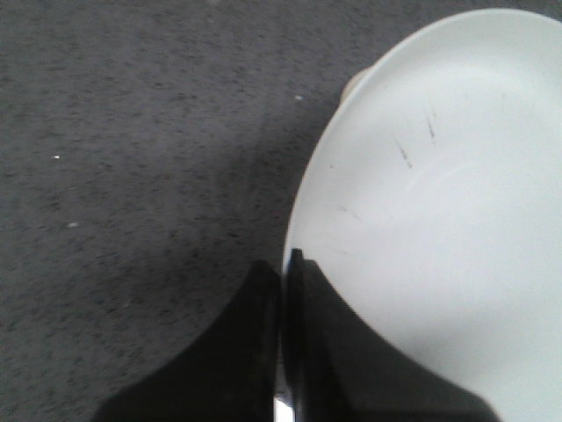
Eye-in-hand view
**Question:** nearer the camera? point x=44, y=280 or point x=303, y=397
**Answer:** point x=303, y=397

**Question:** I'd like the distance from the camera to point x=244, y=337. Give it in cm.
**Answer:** 7.9

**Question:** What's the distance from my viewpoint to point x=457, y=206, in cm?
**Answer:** 16.6

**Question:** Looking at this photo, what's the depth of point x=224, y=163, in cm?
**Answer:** 27.2

